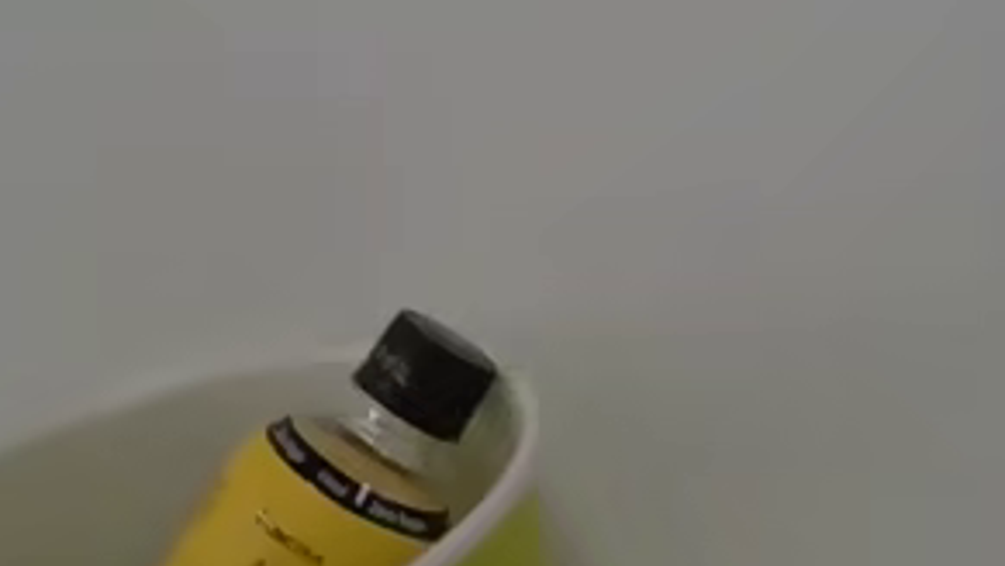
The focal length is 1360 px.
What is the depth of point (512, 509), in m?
0.277
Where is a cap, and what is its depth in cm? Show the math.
Pixel: (416, 371)
Endpoints: (379, 344), (474, 407)
Apparent size = sqrt((474 - 379)^2 + (407 - 344)^2) = 114 px
Physical size: about 2.9 cm
Distance from the camera = focal length * physical size / apparent size = 1360 * 2.9 / 114 = 34.6 cm
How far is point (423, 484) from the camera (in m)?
0.329
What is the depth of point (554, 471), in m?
0.423
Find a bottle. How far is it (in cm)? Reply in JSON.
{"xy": [295, 522], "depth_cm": 31.7}
